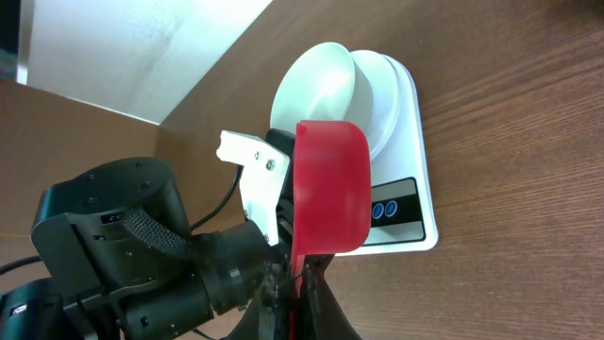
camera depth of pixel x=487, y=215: 0.239 m
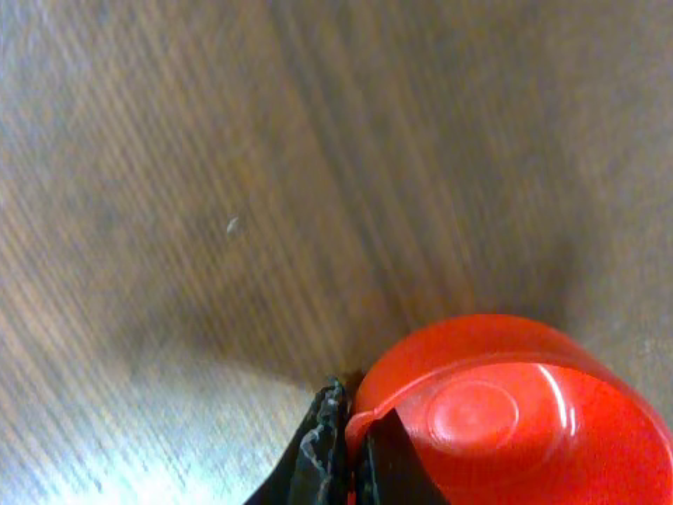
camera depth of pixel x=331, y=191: 0.098 m
